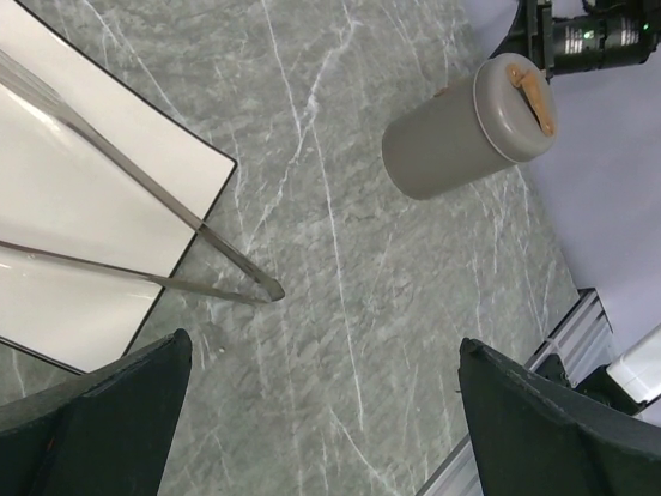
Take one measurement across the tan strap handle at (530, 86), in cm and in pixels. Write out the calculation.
Actual span ≈ 7.4 cm
Edge pixels: (515, 63), (555, 126)
Span in pixels = sqrt((555 - 515)^2 + (126 - 63)^2) = 75 px
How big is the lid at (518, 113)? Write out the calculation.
Actual span ≈ 10.5 cm
Edge pixels: (491, 59), (539, 155)
Span in pixels = sqrt((539 - 491)^2 + (155 - 59)^2) = 107 px
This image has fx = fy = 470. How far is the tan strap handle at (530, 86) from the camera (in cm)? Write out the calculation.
Distance = focal length * actual span / span in pixels = 470 * 7.4 / 75 = 46.4 cm
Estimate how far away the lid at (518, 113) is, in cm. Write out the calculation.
Distance = focal length * actual span / span in pixels = 470 * 10.5 / 107 = 46.1 cm
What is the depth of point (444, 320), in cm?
58.5
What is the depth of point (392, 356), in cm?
52.6
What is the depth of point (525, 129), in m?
0.45
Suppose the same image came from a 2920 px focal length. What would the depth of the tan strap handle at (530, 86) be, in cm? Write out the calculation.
Distance = focal length * actual span / span in pixels = 2920 * 7.4 / 75 = 288.1 cm
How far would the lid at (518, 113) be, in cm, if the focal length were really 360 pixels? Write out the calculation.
Distance = focal length * actual span / span in pixels = 360 * 10.5 / 107 = 35.3 cm
